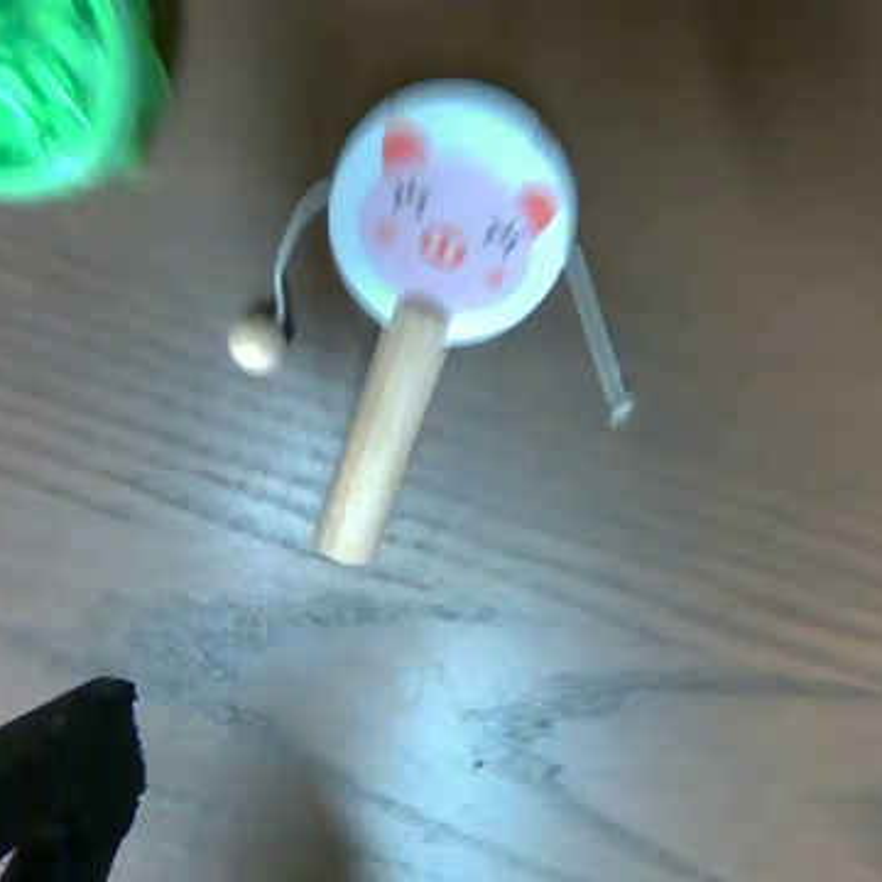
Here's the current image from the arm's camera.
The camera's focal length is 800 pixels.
1. Which side of the green round toy, right or left, should a spoon go if it must sit between the green round toy and the pig-faced rattle drum in the picture?
A. right
B. left
A
2. If the camera turned away from the green round toy by mistake, from which edge of the view would the green round toy leave, right or left?
A. right
B. left
B
